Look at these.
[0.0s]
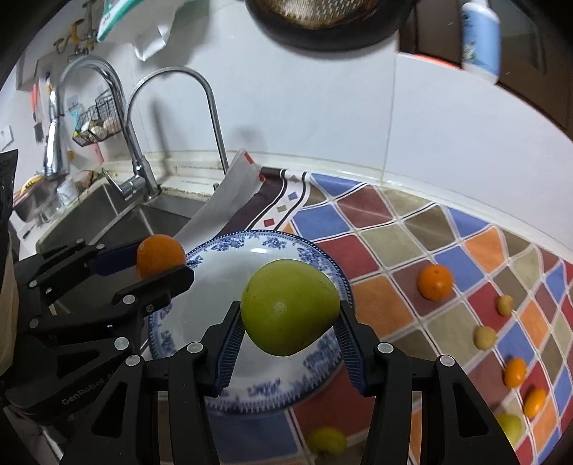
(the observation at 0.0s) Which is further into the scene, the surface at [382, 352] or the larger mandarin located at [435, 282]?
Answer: the larger mandarin located at [435, 282]
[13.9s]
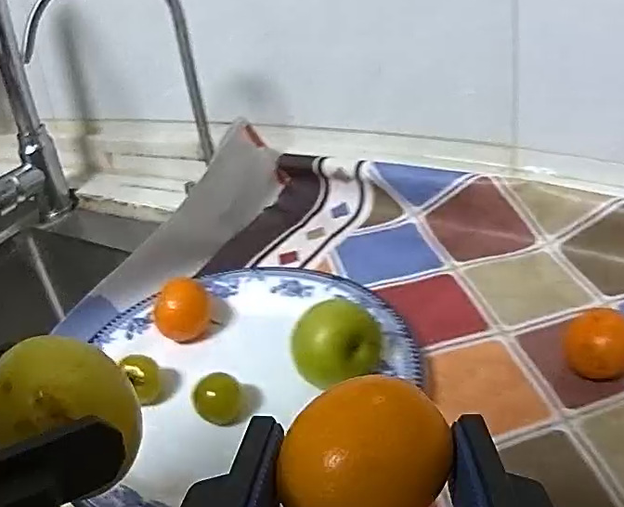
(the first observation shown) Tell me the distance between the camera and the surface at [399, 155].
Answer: about 274 millimeters
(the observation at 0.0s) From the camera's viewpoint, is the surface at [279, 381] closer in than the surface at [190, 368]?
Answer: no
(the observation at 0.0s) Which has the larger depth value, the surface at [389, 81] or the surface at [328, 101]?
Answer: the surface at [328, 101]
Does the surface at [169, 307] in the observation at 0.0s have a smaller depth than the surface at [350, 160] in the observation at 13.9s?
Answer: yes
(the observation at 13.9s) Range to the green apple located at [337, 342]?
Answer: about 289 millimeters
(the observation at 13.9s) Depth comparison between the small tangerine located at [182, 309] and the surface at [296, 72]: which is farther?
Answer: the surface at [296, 72]
